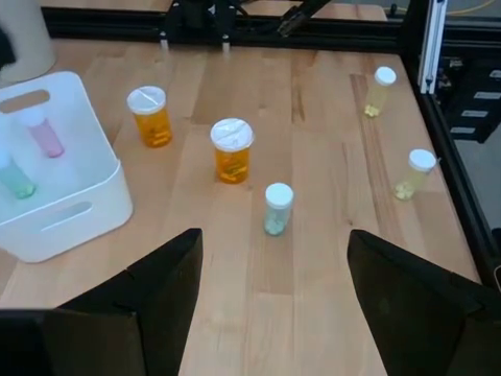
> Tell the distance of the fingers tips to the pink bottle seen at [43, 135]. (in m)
0.388 metres
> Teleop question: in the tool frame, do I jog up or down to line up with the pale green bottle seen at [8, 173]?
down
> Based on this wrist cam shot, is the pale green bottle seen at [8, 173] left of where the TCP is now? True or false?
true
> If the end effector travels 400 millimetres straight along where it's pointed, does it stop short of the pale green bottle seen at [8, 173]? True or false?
false
